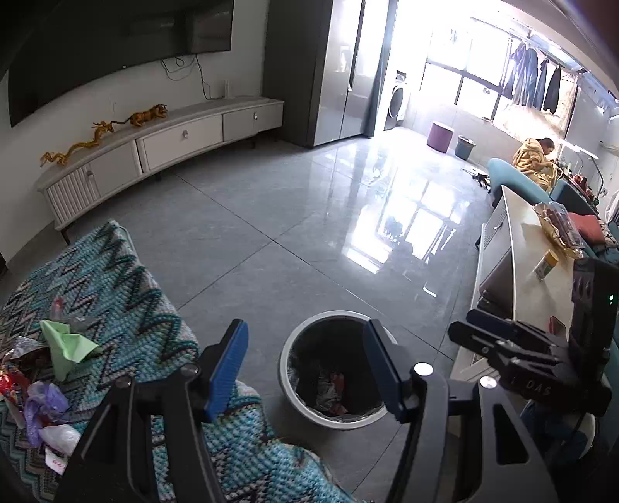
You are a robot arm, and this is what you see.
Prompt: How far is the spot at pixel column 229, row 175 from the spot at pixel column 479, row 232 (feet)? No need to be exact. Return JSON.
Response: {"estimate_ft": 6}

Prompt: How far is the spot at pixel column 454, row 88 to the spot at pixel column 201, row 347 (feet)? No need to be exact. Return JSON.
Response: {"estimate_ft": 13}

Prompt: Estimate how far the spot at pixel column 170, row 216 lies from the spot at pixel column 371, row 124 in the physical scene. Answer in feet. No need to be exact. Return JSON.
Response: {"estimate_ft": 7}

Prompt: The spot at pixel column 201, row 347 and the spot at pixel column 229, row 175: which of them is farther from the lens? Return JSON.
Response: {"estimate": "spot at pixel column 229, row 175"}

